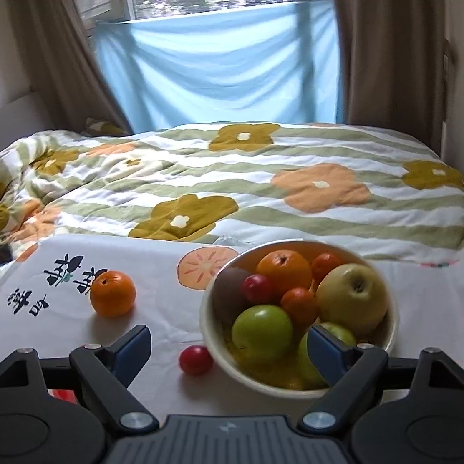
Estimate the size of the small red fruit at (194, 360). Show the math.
Physical span ≈ 3.2 cm
Opposite edges: (186, 347), (203, 375)
Span in pixels = √((203 − 186)² + (375 − 347)²) = 33 px
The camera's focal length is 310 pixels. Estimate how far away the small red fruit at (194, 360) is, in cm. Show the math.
Depth = focal length × physical span ÷ span in pixels = 310 × 3.2 ÷ 33 = 30.1 cm
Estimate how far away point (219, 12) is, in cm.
118.3
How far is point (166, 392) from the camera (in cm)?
28.3
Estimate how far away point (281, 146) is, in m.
1.073
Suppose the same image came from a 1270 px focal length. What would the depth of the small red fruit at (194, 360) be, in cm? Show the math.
Depth = focal length × physical span ÷ span in pixels = 1270 × 3.2 ÷ 33 = 123.2 cm
